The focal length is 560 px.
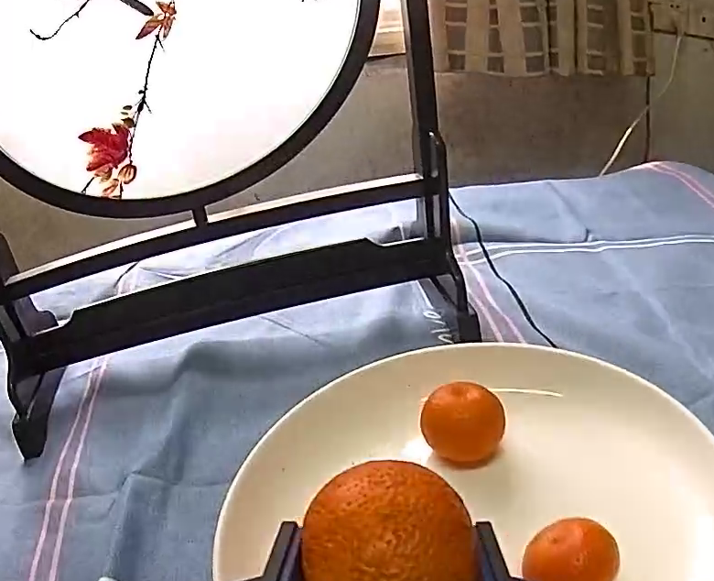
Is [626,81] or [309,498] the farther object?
[626,81]

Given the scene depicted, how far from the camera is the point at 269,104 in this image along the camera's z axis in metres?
0.373

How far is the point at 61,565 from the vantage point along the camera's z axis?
26.3 cm

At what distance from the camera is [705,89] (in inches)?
41.69

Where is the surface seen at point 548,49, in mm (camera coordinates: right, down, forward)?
(322, -435, 886)

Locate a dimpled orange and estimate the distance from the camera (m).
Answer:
(390, 561), 0.089 m

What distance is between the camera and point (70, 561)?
10.43 inches

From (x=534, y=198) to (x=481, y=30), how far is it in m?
0.428

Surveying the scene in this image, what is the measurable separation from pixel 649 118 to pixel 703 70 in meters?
0.204

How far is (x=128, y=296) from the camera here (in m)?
0.410

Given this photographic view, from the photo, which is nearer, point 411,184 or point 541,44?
point 411,184

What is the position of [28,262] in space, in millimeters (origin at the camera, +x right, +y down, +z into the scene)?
(-707, -91, 1075)

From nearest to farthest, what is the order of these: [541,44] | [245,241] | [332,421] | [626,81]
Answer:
[332,421]
[245,241]
[541,44]
[626,81]

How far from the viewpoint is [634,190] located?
62.8 cm

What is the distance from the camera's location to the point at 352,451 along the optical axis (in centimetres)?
30.6

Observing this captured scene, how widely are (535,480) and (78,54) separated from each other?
383mm

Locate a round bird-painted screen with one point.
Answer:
[159, 0]

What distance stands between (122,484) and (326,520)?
0.878ft

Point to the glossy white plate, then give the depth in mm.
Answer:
[658, 476], 255 mm

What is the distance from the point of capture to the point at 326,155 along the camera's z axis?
1.092 metres
